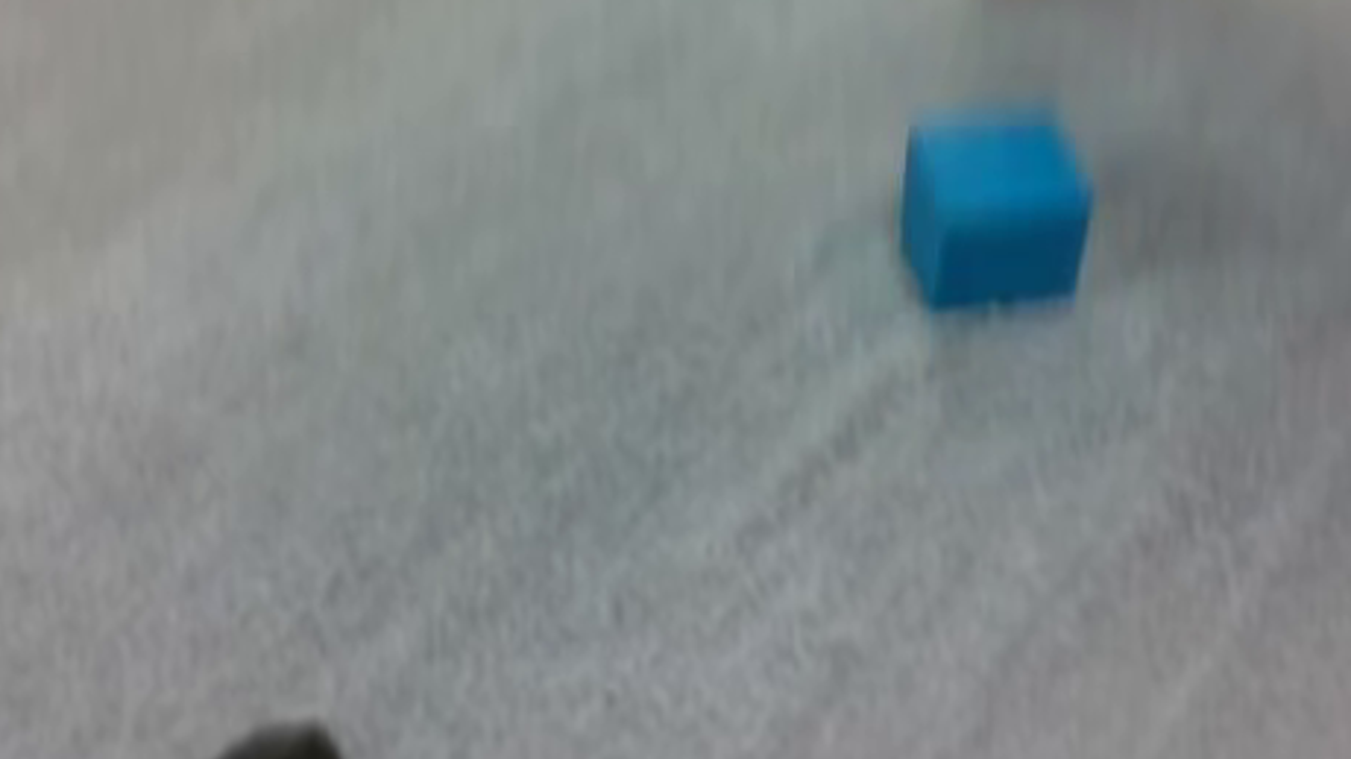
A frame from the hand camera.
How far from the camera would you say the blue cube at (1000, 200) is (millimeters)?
439 mm
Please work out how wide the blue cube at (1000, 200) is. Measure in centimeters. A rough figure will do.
5 cm
